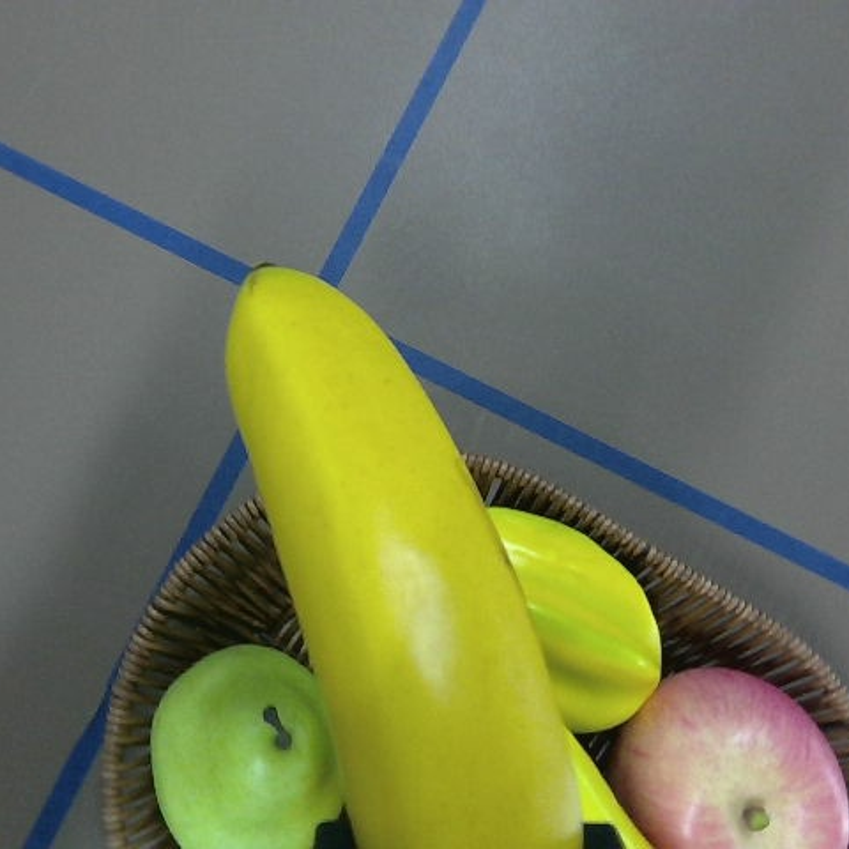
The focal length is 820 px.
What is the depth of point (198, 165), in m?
0.372
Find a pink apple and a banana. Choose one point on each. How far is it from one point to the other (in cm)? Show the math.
Pink apple: at (722, 764), depth ≈ 27.4 cm
Banana: at (423, 646), depth ≈ 14.0 cm
Difference in the image plane ≈ 13.1 cm
Depth difference = 27.4 - 14.0 = 13.4 cm
Total distance = √(difference in the image plane² + depth difference²) = √(13.1² + 13.4²) = 18.7 cm
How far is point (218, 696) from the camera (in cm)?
28.5
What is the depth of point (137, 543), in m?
0.352
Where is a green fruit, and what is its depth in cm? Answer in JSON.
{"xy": [243, 759], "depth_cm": 27.3}
